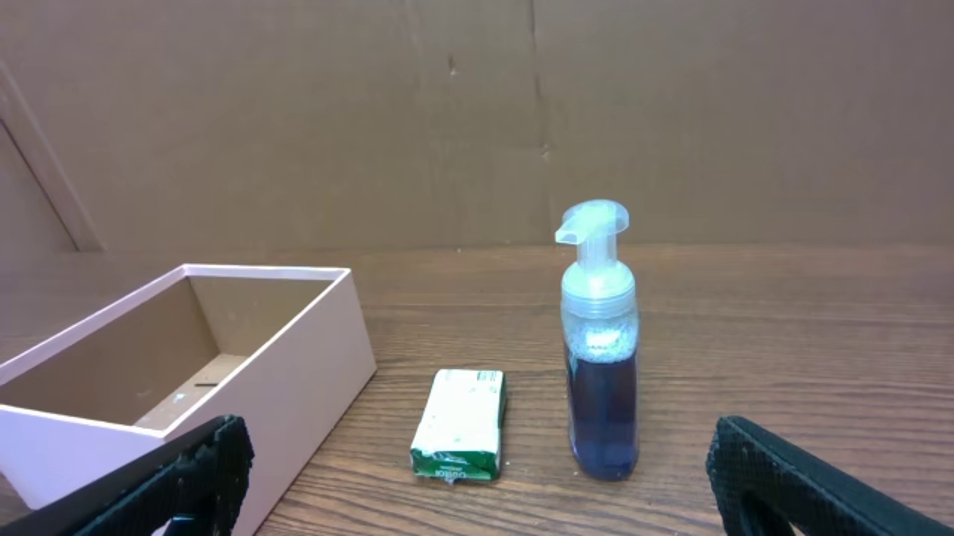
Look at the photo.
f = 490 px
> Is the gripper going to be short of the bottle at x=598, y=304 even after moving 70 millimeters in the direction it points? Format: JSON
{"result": true}
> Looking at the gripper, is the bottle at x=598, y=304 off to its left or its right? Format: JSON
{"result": "right"}
